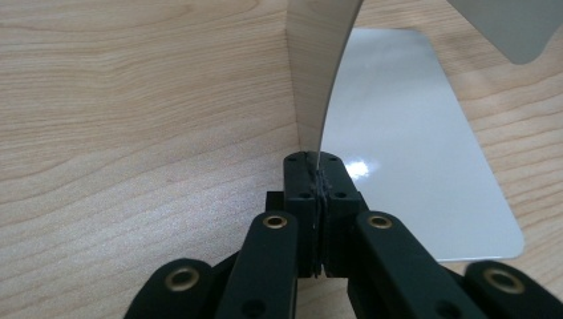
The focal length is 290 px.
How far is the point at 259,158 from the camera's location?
0.122 m

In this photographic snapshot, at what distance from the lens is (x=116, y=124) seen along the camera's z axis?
124 mm

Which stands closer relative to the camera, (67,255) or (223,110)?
(67,255)

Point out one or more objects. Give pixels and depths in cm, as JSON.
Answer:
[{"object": "shiny base plate", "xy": [412, 145], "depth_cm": 13.3}]

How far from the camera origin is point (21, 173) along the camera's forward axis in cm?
10.9

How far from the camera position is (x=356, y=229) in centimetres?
6.9

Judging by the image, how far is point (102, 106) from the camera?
0.128 m

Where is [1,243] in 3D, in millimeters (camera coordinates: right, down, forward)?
(-93, 28, 95)

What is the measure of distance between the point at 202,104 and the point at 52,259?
0.266ft

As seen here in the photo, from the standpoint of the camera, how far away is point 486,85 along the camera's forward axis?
160 mm

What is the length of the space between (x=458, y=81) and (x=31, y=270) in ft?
0.677

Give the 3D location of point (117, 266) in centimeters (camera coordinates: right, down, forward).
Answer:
(-5.5, 3.5, 9.5)

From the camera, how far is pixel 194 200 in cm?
11.0

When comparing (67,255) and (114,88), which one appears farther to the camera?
(114,88)

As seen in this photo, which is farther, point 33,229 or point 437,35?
point 437,35

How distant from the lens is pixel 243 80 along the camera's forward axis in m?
0.145

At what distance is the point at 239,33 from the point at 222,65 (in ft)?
0.093
